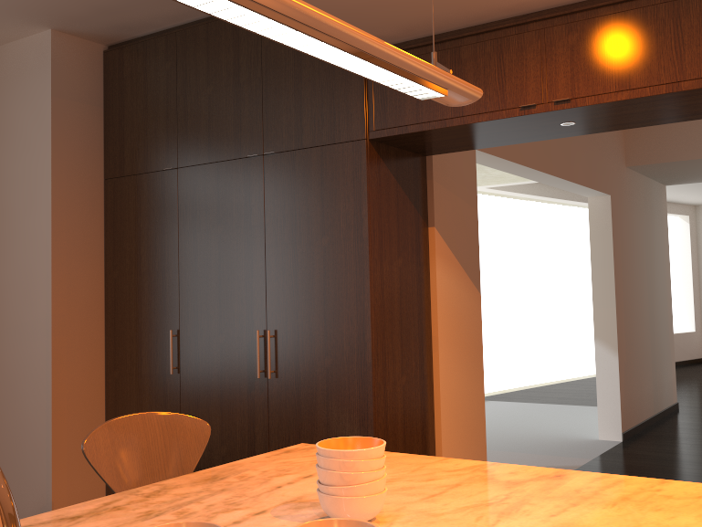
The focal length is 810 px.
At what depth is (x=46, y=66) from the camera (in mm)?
4754

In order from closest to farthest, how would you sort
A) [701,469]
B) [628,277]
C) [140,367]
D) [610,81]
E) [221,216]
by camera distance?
1. [610,81]
2. [221,216]
3. [140,367]
4. [701,469]
5. [628,277]

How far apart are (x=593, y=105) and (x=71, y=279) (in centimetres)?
311

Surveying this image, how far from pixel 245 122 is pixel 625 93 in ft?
6.61

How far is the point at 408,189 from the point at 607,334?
13.0 feet

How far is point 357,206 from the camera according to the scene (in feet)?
13.2

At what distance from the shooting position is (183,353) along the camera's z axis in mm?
4620

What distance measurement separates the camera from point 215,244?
4.51 m

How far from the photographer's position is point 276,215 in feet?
14.1

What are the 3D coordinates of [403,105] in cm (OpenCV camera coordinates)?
(25, -76, 390)

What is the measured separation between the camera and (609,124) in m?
3.83

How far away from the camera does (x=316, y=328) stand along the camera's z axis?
4128mm

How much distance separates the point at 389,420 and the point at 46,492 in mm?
2112

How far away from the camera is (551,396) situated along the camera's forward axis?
10.8 meters

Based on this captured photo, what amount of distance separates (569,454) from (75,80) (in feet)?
16.1

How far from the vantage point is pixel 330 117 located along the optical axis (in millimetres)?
4112

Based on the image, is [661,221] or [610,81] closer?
[610,81]

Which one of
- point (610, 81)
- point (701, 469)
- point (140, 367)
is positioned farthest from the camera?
point (701, 469)

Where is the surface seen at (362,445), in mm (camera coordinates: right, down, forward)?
(24, 371, 1664)

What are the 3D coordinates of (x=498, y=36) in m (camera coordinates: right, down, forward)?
(0.66, -1.02, 3.65)

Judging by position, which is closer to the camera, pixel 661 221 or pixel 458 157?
pixel 458 157

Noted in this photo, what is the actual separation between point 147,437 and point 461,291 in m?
2.83

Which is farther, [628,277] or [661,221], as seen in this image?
[661,221]
